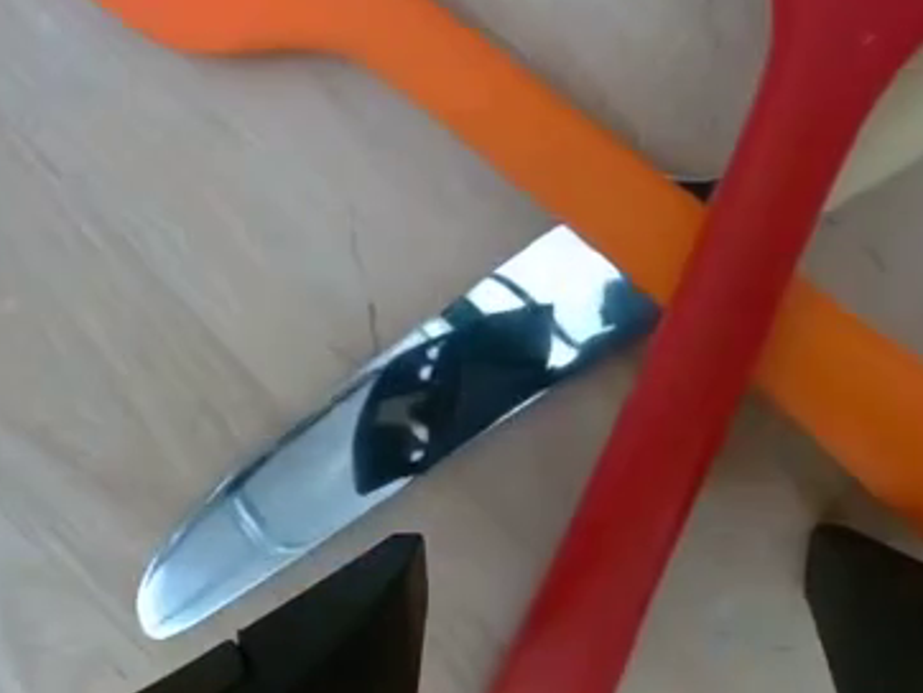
**Question:** How long is a straight line from the fingertips to the cream-handled knife seen at (381,431)?
**Answer:** The gap is 1.4 inches.

**Question:** Identify whether the orange spatula seen at (478,87) is left or right of the gripper in the image.
**Answer:** The answer is left.

**Question:** From the gripper's perspective, how far above or below its aim is the orange spatula seen at (478,87)?
**Answer:** I'd say 2.3 inches up.

